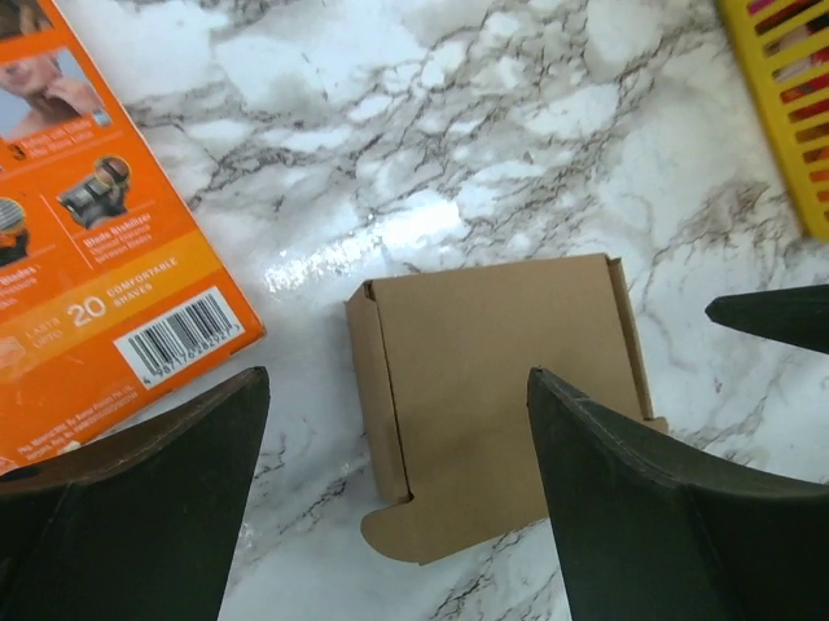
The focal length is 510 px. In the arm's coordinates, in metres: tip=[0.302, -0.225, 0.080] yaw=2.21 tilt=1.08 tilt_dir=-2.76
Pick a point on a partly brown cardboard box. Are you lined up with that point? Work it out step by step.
Partly brown cardboard box: at (447, 343)
Going straight down, the gripper lands at: (334, 384)
Error right in the image ~ 0.038 m
Error up in the image ~ 0.016 m
Image right, in the arm's axes = (cos(yaw), sin(yaw)) = (cos(2.21), sin(2.21)) = (-0.597, 0.803)
Image up, in the arm's axes = (-sin(yaw), cos(yaw)) = (-0.803, -0.597)
Move = error right * image right + error up * image up = 0.038 * (-0.597, 0.803) + 0.016 * (-0.803, -0.597) = (-0.036, 0.021) m
Goal = tip + move = (0.302, -0.225) + (-0.036, 0.021) = (0.266, -0.204) m
Distance to move = sqrt((-0.036)**2 + 0.021**2) = 0.042 m
Lined up (within 0.02 m)? 0.042 >= 0.02, so no
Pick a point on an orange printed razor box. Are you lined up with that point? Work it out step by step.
Orange printed razor box: at (122, 304)
Going straight down, the gripper lands at: (334, 384)
Error right in the image ~ -0.076 m
Error up in the image ~ 0.024 m
Image right, in the arm's axes = (cos(yaw), sin(yaw)) = (cos(2.21), sin(2.21)) = (-0.597, 0.803)
Image up, in the arm's axes = (-sin(yaw), cos(yaw)) = (-0.803, -0.597)
Move = error right * image right + error up * image up = -0.076 * (-0.597, 0.803) + 0.024 * (-0.803, -0.597) = (0.026, -0.075) m
Goal = tip + move = (0.302, -0.225) + (0.026, -0.075) = (0.328, -0.300) m
Distance to move = sqrt(0.026**2 + (-0.075)**2) = 0.079 m
Lined up (within 0.02 m)? 0.079 >= 0.02, so no
